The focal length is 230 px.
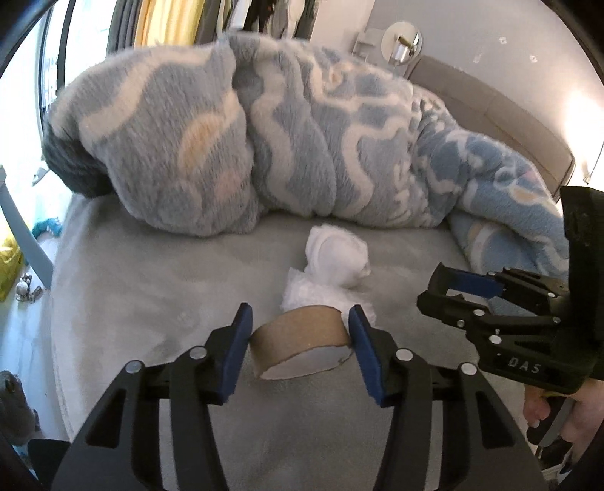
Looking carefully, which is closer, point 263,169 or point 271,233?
point 263,169

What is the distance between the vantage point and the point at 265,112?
16.0cm

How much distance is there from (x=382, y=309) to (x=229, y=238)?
149 mm

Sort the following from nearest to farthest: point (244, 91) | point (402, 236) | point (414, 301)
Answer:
1. point (244, 91)
2. point (414, 301)
3. point (402, 236)

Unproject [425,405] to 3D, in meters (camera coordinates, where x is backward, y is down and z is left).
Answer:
(-0.049, 0.045, -0.036)

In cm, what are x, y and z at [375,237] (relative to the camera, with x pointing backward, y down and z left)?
(-26.4, -1.5, -8.8)

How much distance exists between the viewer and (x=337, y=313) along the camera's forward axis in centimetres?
11.5

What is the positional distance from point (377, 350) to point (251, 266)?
12.9 cm

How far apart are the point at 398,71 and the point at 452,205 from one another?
198.8cm

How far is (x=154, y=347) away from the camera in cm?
11.3

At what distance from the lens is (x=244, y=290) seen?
0.549 ft

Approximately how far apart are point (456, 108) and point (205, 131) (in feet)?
6.045

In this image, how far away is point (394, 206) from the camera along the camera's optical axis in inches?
9.77

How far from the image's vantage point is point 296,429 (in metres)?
0.104

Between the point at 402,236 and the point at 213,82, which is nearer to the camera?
the point at 213,82

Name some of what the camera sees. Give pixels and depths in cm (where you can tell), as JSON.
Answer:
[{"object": "beige headboard", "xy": [490, 110]}, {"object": "brown cardboard tape core", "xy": [302, 346], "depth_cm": 9.2}]

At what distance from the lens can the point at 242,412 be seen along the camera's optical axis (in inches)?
4.09

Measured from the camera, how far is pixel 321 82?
201mm
